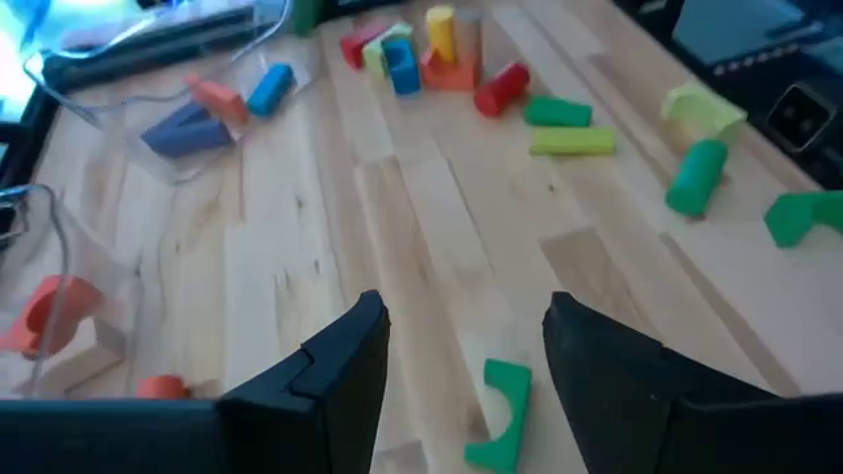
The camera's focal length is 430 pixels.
Q1. Find the distance between the green arch block at (493, 454) and the camera.
A1. Looks like 255 mm.

Q2. For the green cylinder at (694, 183), is its width over 10 mm? True or false?
A2. true

Q3. depth of the red cylinder at (495, 94)
A3. It's roughly 422 mm from the lens.

Q4. How far back from the lens is the green cylinder at (694, 183)?
A4. Somewhere near 328 mm.

